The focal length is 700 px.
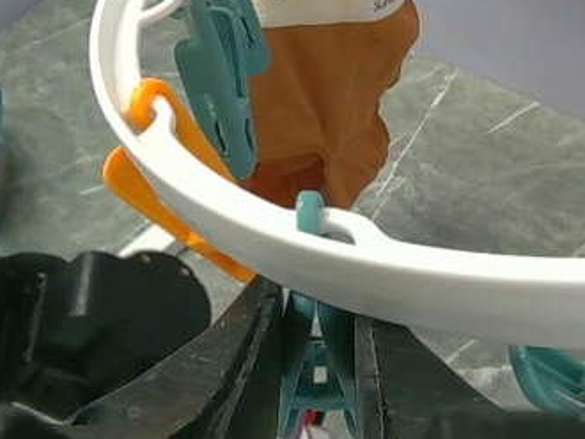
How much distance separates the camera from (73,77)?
2.705 feet

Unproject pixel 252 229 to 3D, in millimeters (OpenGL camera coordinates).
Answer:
(-7, -2, -120)

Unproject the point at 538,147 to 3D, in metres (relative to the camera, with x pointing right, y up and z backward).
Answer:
(0.231, 0.067, -0.638)

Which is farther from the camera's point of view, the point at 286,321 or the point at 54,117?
the point at 54,117

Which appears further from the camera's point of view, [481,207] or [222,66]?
[481,207]

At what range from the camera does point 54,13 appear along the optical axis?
35.77 inches

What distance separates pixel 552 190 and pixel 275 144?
0.421 metres

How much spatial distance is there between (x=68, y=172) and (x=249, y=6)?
1.863 feet

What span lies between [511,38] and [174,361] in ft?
2.059

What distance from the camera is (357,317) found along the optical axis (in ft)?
0.377

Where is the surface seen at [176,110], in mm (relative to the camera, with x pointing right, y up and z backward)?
(-26, 25, -161)

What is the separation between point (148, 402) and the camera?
81 mm

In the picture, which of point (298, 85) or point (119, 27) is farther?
point (298, 85)

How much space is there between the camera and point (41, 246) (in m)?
0.684

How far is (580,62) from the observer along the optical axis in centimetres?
61.1

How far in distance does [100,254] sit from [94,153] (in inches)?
17.25

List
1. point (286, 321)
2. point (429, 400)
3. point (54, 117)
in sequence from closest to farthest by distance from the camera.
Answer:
point (429, 400) → point (286, 321) → point (54, 117)

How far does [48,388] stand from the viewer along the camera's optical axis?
1.161 feet

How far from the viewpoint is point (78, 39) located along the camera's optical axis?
86.5 centimetres

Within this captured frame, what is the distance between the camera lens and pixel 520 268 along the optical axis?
0.100 m

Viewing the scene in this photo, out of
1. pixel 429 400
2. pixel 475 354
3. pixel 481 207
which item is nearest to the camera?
pixel 429 400

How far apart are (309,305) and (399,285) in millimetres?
23
